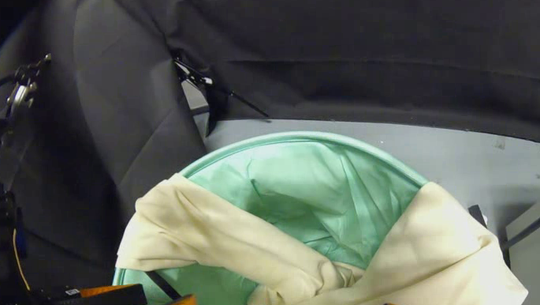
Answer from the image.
- depth reading for point (326,138): 0.25 m
- camera range to point (404,92): 0.74 m
- deeper object, point (308,103) vs point (340,160): point (308,103)
- point (176,259) depth (from camera): 0.27 m
- distance from camera to point (335,126): 0.89 m
- spatial distance point (326,138) to point (340,160): 0.03 m
- depth at point (195,212): 0.28 m
